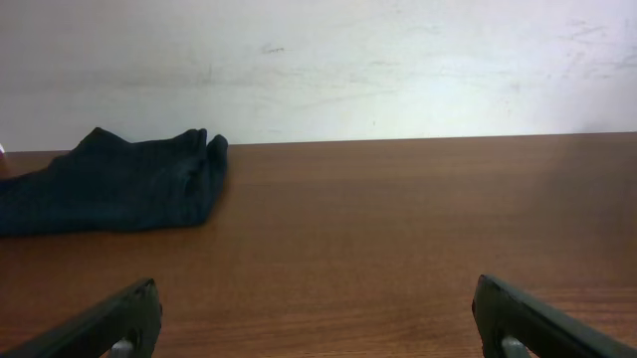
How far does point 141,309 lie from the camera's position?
8.5 centimetres

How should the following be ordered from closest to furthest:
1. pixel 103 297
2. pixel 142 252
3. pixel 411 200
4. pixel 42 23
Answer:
pixel 103 297 → pixel 142 252 → pixel 411 200 → pixel 42 23

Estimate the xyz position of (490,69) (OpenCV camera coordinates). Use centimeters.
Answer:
(31.3, -20.5, 59.2)

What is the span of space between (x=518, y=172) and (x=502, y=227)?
0.559 feet

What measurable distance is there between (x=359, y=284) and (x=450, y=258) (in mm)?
109

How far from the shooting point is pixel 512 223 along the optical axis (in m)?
0.404

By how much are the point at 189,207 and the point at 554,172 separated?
55.5 centimetres

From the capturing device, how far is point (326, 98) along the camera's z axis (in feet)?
1.977

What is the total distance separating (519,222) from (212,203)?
39.6 centimetres

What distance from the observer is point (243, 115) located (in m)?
0.610

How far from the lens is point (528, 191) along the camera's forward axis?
1.531 ft

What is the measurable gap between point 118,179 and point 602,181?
2.369 feet

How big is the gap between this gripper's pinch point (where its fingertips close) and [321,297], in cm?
22.5

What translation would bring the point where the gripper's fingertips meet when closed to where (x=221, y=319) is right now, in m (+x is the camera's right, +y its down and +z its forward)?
(-0.087, 0.091, 0.192)

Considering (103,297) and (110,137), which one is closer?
(103,297)

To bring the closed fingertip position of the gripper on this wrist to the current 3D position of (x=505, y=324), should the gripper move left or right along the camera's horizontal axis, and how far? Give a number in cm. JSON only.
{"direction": "right", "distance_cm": 4.7}

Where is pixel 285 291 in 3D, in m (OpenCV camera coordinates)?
(-0.034, 0.109, 0.313)

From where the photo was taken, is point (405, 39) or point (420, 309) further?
point (405, 39)

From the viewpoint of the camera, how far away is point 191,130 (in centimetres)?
59.3

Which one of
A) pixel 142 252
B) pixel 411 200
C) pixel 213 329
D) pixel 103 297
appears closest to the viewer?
pixel 213 329

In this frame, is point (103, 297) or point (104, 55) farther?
point (104, 55)

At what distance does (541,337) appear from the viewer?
0.067 metres

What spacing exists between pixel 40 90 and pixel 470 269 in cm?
73.6

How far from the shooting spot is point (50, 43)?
53.1 cm

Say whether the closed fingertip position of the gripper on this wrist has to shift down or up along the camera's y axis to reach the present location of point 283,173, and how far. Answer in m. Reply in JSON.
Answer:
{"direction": "up", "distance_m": 0.044}

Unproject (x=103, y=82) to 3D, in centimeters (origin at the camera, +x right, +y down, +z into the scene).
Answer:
(-38.4, -17.3, 56.5)

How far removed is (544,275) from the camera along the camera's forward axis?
326mm
